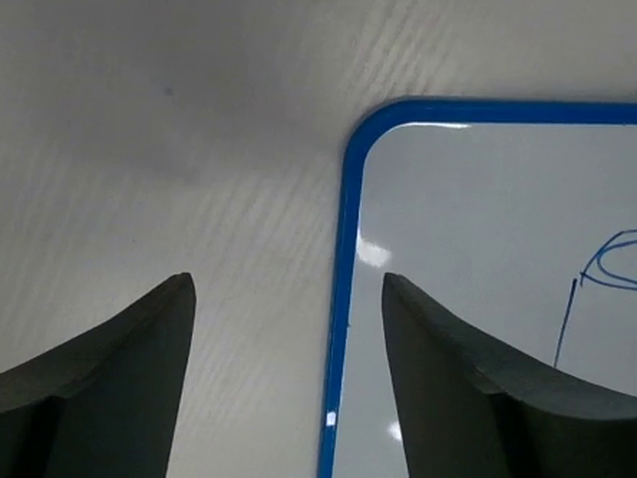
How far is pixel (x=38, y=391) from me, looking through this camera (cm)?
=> 7.2 cm
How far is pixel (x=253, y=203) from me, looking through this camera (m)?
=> 0.183 m
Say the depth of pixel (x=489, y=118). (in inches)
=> 7.0 in
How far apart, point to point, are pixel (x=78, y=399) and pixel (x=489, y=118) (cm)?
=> 14.8 cm
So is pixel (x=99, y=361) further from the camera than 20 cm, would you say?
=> no
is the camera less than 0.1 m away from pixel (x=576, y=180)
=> no
